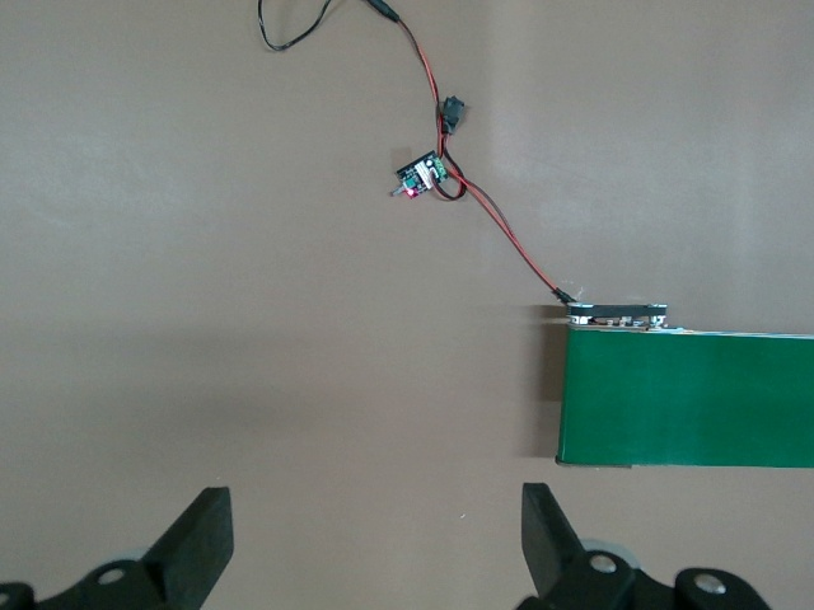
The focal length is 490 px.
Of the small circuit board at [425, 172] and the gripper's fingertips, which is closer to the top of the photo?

the small circuit board at [425, 172]

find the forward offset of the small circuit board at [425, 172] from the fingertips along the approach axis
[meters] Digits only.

0.406

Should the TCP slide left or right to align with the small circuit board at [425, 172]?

right

